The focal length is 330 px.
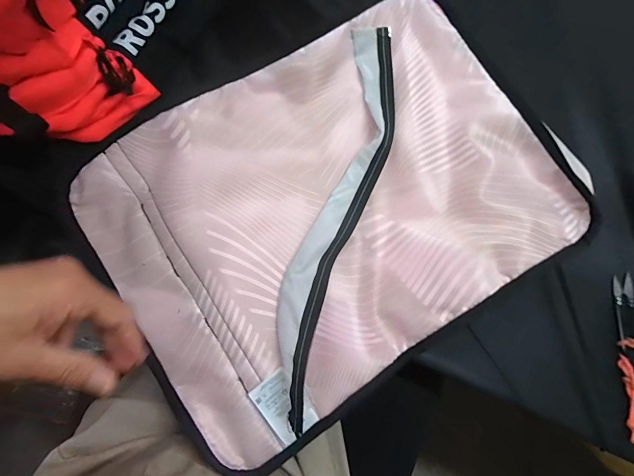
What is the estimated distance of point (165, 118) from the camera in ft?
1.117

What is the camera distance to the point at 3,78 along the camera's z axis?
359 mm

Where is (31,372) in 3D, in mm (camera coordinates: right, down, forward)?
(-179, 84, 217)

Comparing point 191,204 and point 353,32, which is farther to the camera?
point 353,32

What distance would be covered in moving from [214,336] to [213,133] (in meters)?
0.209

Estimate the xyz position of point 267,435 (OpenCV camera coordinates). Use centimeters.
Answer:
(-4.9, 19.5, 34.4)

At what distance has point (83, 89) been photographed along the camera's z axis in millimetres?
407

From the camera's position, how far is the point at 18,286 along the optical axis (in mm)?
215

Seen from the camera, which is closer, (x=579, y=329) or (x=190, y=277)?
(x=190, y=277)

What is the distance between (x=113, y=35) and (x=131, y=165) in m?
0.199

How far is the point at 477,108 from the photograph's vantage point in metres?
0.384

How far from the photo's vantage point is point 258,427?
13.48 inches

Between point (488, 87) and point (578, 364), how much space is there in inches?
13.46

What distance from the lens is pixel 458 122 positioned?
1.274 ft

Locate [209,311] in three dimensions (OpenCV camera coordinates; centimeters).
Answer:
(-10.8, 7.3, 34.3)

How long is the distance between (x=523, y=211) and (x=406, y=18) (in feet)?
0.874

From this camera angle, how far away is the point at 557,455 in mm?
1122

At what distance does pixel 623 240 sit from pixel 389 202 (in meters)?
0.307

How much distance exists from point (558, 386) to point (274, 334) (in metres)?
0.335

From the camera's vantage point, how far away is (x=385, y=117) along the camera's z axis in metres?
0.377
